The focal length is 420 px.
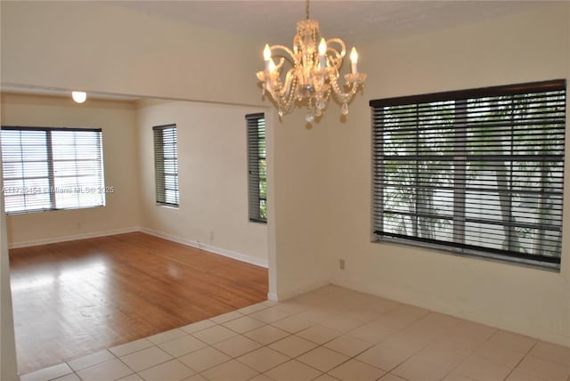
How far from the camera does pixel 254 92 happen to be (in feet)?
13.4

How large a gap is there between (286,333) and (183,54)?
252 centimetres

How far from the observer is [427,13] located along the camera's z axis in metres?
3.35

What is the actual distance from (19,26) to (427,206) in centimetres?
360

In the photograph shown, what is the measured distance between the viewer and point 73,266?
5922 mm

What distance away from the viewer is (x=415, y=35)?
3967 mm

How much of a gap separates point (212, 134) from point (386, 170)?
9.84ft

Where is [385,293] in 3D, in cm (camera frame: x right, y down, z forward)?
(105, 108, 445)

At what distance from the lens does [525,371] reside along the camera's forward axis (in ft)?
9.69

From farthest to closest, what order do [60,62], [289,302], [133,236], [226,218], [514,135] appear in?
[133,236], [226,218], [289,302], [514,135], [60,62]

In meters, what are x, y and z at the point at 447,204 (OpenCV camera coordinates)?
(1.52, 0.13, 3.96)

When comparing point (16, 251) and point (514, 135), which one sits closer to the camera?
point (514, 135)

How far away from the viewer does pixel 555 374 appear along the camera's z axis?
2.91 metres

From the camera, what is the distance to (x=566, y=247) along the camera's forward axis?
10.8 feet

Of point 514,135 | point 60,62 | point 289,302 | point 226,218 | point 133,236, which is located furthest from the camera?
point 133,236

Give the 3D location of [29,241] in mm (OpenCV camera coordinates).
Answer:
(-4288, 861, 7121)

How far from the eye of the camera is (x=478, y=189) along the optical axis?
373 centimetres

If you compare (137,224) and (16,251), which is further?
(137,224)

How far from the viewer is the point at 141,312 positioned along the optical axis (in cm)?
418

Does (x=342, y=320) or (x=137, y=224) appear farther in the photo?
(x=137, y=224)

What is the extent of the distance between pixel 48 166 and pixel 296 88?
21.1 feet

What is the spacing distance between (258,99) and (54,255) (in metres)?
4.53

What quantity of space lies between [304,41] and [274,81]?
29 cm
